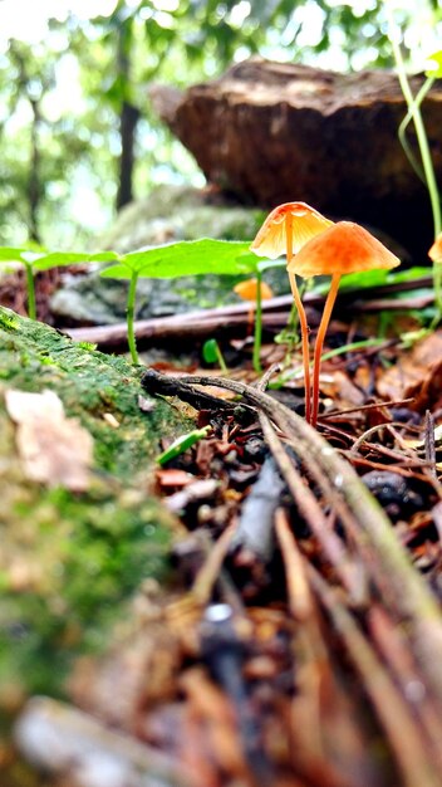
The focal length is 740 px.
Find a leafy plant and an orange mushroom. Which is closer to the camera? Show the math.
Leafy plant: pixel (178, 267), depth ≈ 17.6 cm
Orange mushroom: pixel (290, 243), depth ≈ 15.6 cm
Compare the depths: 15.6 < 17.6
Closer: orange mushroom
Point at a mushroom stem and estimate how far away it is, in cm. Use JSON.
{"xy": [300, 316], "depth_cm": 15.4}
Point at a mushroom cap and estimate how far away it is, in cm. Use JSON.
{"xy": [342, 252], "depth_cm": 13.8}
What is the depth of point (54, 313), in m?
0.255
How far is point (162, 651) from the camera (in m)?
0.093
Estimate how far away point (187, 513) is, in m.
0.114
